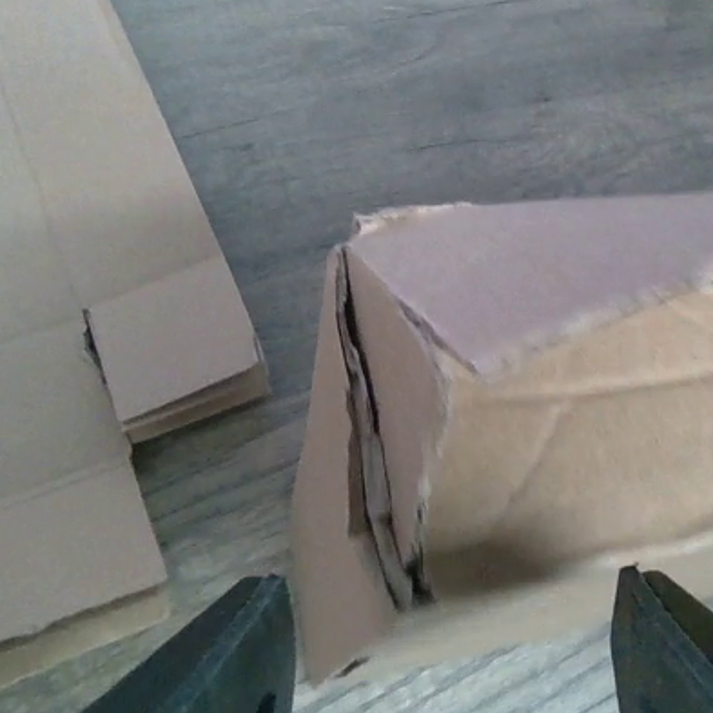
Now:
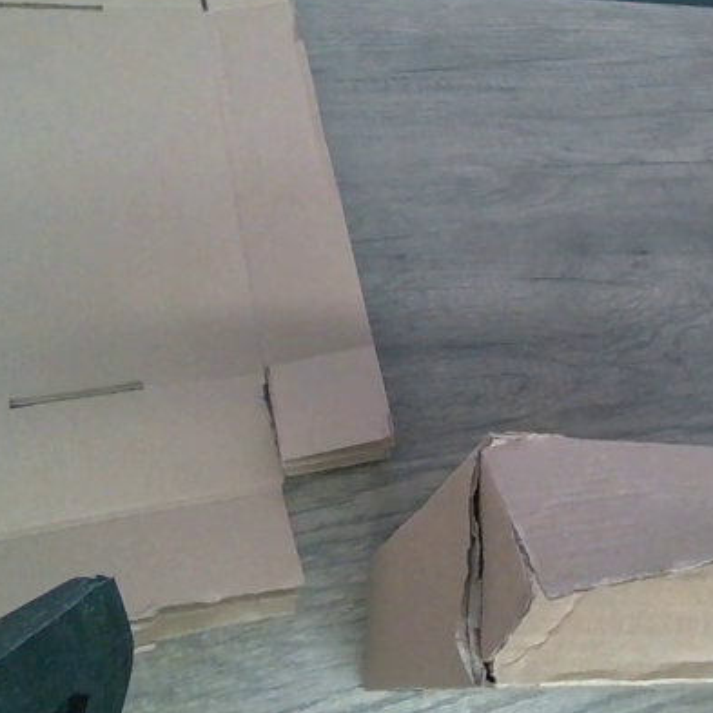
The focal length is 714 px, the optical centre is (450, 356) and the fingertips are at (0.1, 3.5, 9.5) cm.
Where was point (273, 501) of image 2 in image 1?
[118, 479]
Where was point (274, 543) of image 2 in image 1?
[123, 533]
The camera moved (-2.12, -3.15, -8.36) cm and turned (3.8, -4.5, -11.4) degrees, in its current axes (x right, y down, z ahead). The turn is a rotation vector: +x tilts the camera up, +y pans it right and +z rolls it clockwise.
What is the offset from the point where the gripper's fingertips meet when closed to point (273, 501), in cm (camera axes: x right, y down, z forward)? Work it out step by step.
Match in image 1: (118, 479)
Lens distortion: small
Without the rotation = (118, 479) rotated by (-3.8, 4.5, 11.4) degrees = (159, 462)
Shift in x = 159 - 273 = -114 px
Pixels from centre = 159 - 450 = -291 px
Depth = (focal length · move right - pixels from centre · move ahead) / shift = (714 · (-2.12) - (-291) · (-8.36)) / (-114) = (-1513.68 - 2432.76) / (-114) = -3946.44 / (-114) = 34.6 cm
Right of the camera = (x - centre x) · depth / focal length = (273 - 450) · 34.6 / 714 = -8.6 cm
Down from the camera = (y - centre y) · depth / focal length = (501 - 356) · 34.6 / 714 = 7.0 cm
From the fingertips = (right, down, depth) - fingertips = (-8.6, 7.0, 34.6) - (0.1, 3.5, 9.5) = (-8.7, 3.5, 25.1) cm
If I closed now, would that point be between the fingertips? no
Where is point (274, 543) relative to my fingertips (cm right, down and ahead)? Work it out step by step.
Match in image 1: (123, 533)
Lens distortion: small
Without the rotation = (123, 533) rotated by (-3.8, 4.5, 11.4) degrees = (152, 515)
Shift in x = 152 - 274 = -122 px
Pixels from centre = 152 - 450 = -298 px
Depth = (focal length · move right - pixels from centre · move ahead) / shift = (714 · (-2.12) - (-298) · (-8.36)) / (-122) = (-1513.68 - 2491.28) / (-122) = -4004.96 / (-122) = 32.8 cm
Right of the camera = (x - centre x) · depth / focal length = (274 - 450) · 32.8 / 714 = -8.1 cm
Down from the camera = (y - centre y) · depth / focal length = (543 - 356) · 32.8 / 714 = 8.6 cm
From the fingertips = (right, down, depth) - fingertips = (-8.1, 8.6, 32.8) - (0.1, 3.5, 9.5) = (-8.2, 5.1, 23.3) cm
If I closed now, would that point be between the fingertips? no
